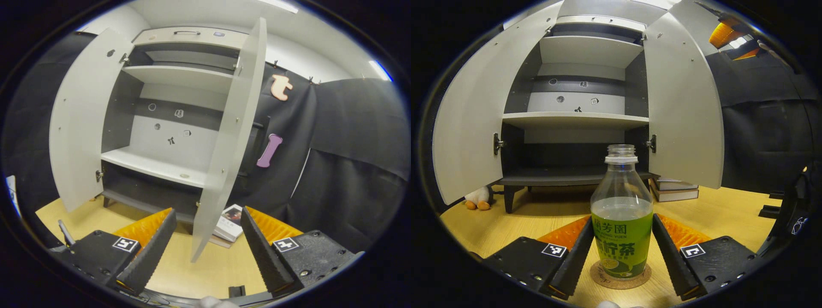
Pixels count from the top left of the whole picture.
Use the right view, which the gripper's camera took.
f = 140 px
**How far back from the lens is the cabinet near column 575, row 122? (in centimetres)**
41.1 centimetres

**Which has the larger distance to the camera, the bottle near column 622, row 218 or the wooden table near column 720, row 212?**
the wooden table

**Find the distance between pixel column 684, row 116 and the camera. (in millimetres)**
276 millimetres

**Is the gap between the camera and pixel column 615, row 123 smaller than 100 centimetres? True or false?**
true

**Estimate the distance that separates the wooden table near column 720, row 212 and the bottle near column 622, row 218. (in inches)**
16.6 inches

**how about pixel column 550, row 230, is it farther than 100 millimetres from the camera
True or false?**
true

